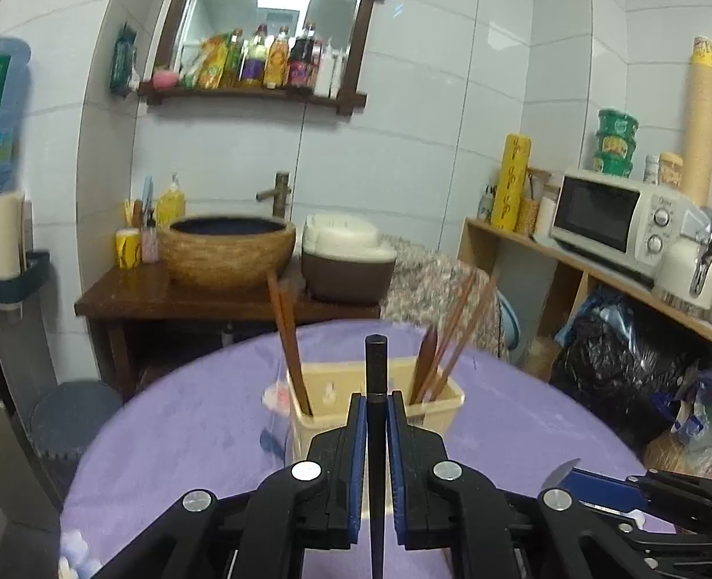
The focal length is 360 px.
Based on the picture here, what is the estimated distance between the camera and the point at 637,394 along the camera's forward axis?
1.995 ft

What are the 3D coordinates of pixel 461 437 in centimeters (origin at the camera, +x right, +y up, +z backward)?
(14.4, -20.2, -44.2)

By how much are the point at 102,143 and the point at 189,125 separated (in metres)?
0.339

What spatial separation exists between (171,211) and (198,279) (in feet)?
1.270

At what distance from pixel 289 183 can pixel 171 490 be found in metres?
1.051

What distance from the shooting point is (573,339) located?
0.787 m

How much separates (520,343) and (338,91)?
1140mm

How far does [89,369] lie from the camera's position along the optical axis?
2.595 ft

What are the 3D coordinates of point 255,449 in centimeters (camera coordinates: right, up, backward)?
(-12.3, -18.8, -38.1)

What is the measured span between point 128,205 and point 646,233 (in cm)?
154.8

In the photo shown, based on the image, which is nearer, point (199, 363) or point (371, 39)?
point (199, 363)

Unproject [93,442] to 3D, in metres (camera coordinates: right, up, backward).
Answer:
(-0.332, -0.181, -0.322)

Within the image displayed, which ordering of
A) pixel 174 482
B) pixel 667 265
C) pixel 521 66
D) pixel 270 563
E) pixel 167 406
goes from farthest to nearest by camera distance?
pixel 521 66 > pixel 667 265 > pixel 167 406 > pixel 174 482 > pixel 270 563

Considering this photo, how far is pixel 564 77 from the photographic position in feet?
3.336

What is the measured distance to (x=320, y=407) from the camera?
1.031 ft

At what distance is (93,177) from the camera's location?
0.725m

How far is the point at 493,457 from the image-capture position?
40.9cm

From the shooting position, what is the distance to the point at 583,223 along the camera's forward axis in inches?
36.01

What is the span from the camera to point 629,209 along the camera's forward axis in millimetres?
737

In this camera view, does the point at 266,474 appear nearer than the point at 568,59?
Yes

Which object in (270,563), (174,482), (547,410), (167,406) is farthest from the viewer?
(547,410)

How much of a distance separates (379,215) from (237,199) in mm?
520

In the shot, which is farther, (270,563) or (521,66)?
(521,66)
